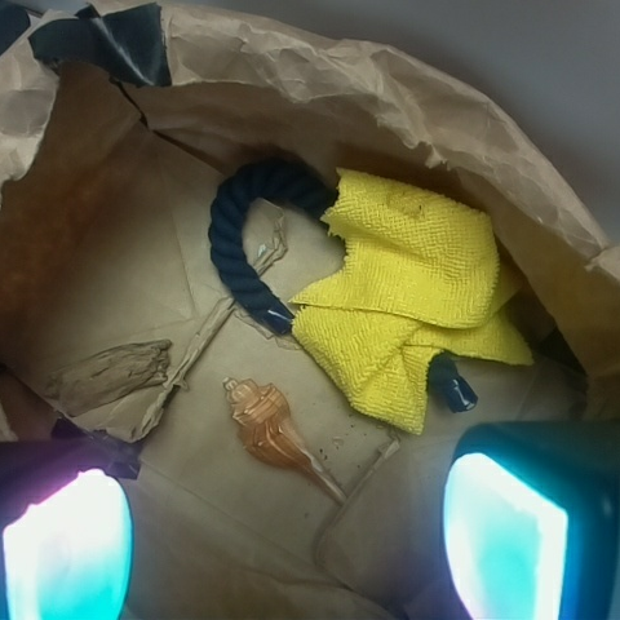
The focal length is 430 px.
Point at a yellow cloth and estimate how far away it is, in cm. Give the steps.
Location: (420, 289)
Edges: (379, 418), (459, 203)
Apparent size = √((459 - 379)² + (418 - 203)²) = 229 px
True size ≈ 9.5 cm
Distance = focal length · true size / apparent size = 430 · 9.5 / 229 = 17.8 cm
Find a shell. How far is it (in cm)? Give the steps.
Location: (271, 438)
Edges: (256, 458), (298, 432)
Apparent size = √((298 - 256)² + (458 - 432)²) = 49 px
True size ≈ 2.2 cm
Distance = focal length · true size / apparent size = 430 · 2.2 / 49 = 19.3 cm
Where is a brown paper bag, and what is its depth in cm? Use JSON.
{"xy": [53, 251], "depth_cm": 21.8}
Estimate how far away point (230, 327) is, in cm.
21.8
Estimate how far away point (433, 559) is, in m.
0.194
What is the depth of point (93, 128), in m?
0.185
